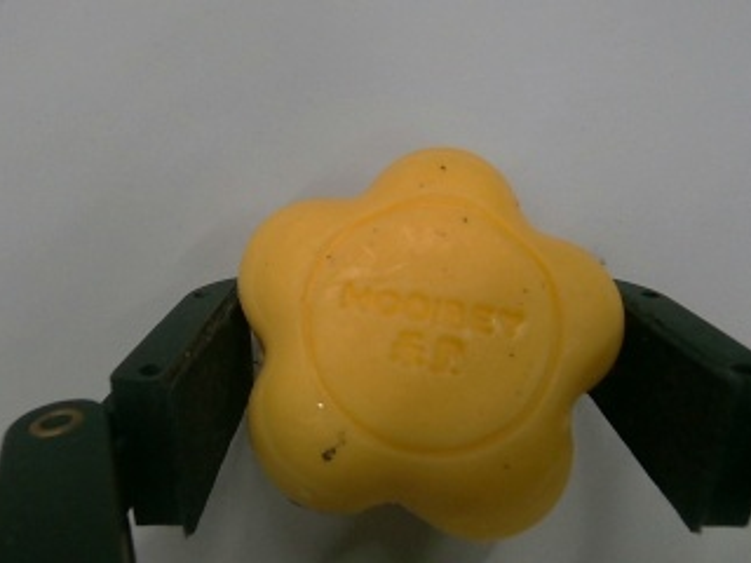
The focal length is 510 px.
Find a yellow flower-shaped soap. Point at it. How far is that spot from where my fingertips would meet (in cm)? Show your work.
Where the fingertips would meet: pixel (407, 315), depth: about 11.4 cm
Yellow flower-shaped soap: pixel (435, 315), depth: about 6.5 cm
Ahead = object depth - fingertip depth = 6.5 - 11.4 = -4.9 cm
Right of the fingertips: about -0.1 cm
Down from the fingertips: about -0.3 cm
Total distance = sqrt(ahead^2 + right^2 + down^2) = sqrt((-4.9)^2 + (-0.1)^2 + (-0.3)^2) = 4.9 cm
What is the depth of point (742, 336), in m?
0.110
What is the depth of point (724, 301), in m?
0.112
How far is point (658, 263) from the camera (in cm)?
11.5
